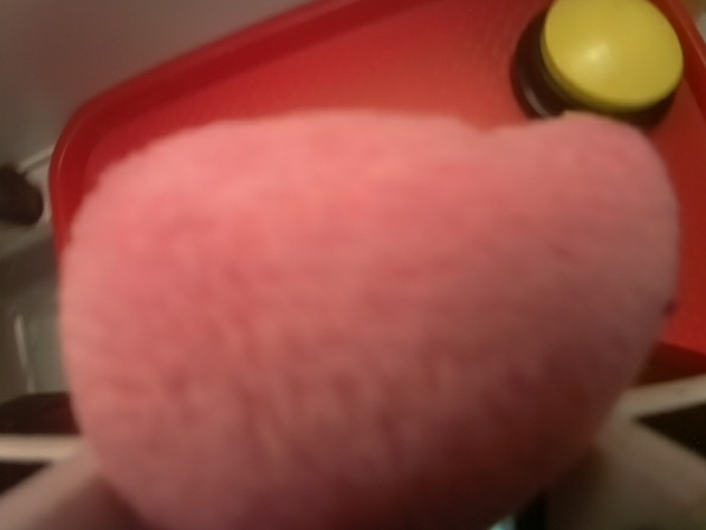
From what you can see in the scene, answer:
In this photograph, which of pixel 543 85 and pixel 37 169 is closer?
pixel 543 85

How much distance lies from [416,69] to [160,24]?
0.497 ft

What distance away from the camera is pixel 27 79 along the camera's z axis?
0.209 m

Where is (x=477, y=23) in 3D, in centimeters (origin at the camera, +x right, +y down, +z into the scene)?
(7.4, -14.5, 22.8)

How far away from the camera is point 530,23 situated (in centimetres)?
20.7

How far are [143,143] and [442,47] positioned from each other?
20.0cm

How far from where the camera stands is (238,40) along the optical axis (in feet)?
0.764

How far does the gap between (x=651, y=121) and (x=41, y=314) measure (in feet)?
1.330

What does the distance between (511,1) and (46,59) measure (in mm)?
276

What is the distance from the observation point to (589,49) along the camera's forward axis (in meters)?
0.180

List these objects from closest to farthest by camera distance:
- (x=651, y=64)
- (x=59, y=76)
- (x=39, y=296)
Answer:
1. (x=651, y=64)
2. (x=59, y=76)
3. (x=39, y=296)

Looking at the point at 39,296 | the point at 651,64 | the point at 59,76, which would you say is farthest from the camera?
the point at 39,296

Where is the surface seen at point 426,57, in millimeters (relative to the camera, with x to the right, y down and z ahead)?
(44, -123, 230)

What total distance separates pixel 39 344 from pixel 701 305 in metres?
0.421

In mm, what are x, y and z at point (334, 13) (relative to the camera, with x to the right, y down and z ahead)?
(-11, -150, 228)

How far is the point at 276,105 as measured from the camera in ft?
0.791

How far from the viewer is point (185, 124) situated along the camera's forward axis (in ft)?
0.819

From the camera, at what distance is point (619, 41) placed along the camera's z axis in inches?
6.94

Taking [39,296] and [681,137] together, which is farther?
[39,296]

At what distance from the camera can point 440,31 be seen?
9.09 inches

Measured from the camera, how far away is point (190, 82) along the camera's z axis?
0.244 meters

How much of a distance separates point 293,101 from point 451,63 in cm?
9.7

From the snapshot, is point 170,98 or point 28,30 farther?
point 170,98
